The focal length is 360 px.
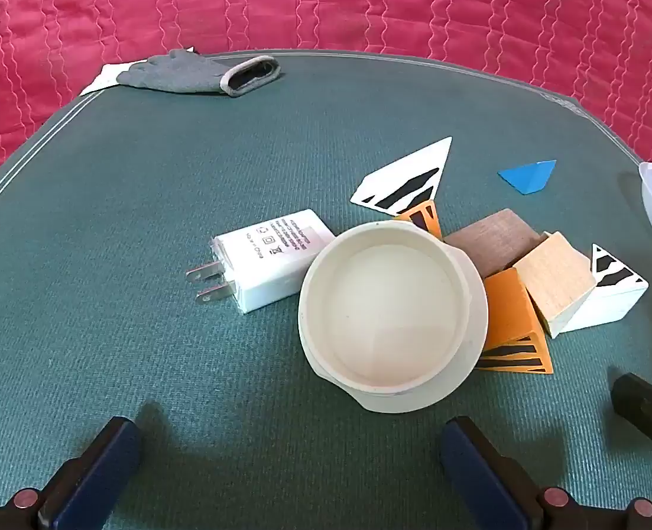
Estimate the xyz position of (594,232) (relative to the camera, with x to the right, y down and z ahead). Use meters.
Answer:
(0.189, -0.030, 0.205)

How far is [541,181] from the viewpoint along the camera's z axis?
0.223 metres

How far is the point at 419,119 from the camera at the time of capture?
0.956ft

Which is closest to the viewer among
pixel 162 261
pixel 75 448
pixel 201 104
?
pixel 75 448

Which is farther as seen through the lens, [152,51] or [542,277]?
[152,51]

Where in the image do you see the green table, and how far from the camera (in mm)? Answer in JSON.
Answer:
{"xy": [83, 254], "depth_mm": 158}

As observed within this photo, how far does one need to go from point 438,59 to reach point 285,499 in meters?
0.595

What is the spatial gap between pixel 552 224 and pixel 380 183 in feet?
0.387

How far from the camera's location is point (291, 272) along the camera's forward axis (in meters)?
0.133

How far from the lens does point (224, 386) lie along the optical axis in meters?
0.116

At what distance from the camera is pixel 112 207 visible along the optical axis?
186 mm

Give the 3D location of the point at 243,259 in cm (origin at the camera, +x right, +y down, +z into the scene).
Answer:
(-3.0, -0.2, 12.9)

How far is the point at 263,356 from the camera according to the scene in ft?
0.414

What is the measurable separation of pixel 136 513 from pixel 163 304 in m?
0.083

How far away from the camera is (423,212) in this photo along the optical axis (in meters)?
0.144

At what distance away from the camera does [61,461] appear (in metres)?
0.087

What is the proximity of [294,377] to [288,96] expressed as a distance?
0.896 feet

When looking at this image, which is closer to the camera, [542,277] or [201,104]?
[542,277]
